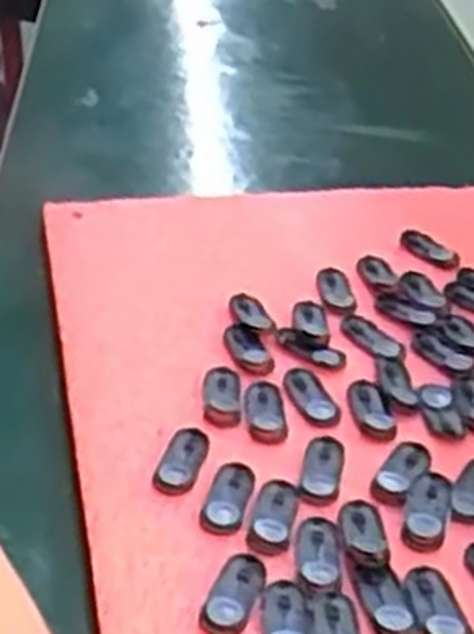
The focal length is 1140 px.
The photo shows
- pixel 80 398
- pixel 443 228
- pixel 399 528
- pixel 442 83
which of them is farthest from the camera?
pixel 442 83

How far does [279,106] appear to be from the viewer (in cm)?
69.7

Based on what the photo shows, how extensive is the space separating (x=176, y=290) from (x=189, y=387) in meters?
0.066

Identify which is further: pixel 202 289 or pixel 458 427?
pixel 202 289

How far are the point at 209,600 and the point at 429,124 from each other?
0.399 meters

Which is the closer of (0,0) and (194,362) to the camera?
(194,362)

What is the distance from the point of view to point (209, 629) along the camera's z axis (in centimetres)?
34.5

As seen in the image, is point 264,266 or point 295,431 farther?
point 264,266

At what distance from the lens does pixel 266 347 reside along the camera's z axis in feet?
1.508

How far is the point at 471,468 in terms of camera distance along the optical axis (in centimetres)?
41.2

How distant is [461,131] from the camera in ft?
2.193

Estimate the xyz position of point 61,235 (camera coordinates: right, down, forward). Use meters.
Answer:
(-0.082, -0.038, 0.528)

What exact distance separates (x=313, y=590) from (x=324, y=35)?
53.1 cm

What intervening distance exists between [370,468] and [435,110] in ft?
1.126

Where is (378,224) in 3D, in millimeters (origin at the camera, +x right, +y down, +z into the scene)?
(68, -45, 547)

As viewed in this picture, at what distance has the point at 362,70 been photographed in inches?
29.55

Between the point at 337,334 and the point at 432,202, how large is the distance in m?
0.134

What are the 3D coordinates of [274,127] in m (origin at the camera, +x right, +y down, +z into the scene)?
(0.022, -0.110, 0.661)

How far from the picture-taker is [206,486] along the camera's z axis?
394 millimetres

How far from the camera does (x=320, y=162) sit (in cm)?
63.1

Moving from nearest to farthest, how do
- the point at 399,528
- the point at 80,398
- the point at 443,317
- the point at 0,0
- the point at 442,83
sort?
the point at 399,528 → the point at 80,398 → the point at 443,317 → the point at 442,83 → the point at 0,0

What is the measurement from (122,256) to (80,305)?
0.045 meters

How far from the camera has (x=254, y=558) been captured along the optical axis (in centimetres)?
36.8
